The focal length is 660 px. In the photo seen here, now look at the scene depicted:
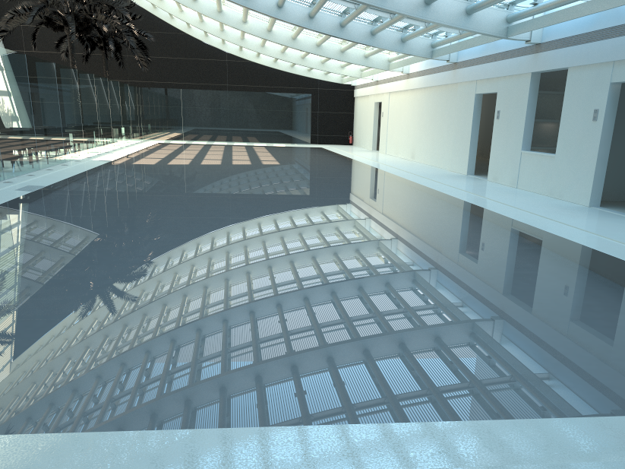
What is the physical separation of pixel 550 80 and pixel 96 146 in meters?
15.7

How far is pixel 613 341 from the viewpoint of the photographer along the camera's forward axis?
4976 mm

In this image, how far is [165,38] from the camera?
39.1 m

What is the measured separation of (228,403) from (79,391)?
0.89 metres

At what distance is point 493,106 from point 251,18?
10989 mm

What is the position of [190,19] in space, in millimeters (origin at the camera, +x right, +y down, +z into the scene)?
(-5431, -9397, 32748)

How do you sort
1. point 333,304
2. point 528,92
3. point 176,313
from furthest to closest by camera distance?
1. point 528,92
2. point 333,304
3. point 176,313

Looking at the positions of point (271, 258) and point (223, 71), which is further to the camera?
point (223, 71)

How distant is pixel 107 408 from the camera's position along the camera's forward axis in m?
3.56

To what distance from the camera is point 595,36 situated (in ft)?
45.2

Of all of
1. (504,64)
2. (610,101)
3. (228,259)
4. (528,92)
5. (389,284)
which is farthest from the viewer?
(504,64)

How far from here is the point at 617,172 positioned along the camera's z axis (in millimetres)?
14515

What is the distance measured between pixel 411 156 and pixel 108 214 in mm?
18337

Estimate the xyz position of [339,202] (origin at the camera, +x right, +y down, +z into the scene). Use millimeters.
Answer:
(535, -595, 13304)

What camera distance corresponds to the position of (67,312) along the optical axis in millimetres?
5383

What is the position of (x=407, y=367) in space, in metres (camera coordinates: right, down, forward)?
(0.63, 0.87, 4.31)

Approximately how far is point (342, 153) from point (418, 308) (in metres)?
26.2

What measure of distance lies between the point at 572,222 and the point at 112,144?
2169 cm

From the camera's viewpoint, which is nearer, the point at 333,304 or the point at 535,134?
the point at 333,304

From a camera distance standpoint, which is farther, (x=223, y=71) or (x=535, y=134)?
(x=223, y=71)

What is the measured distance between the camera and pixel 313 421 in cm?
345

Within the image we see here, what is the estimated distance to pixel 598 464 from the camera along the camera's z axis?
2.94m

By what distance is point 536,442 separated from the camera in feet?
10.6
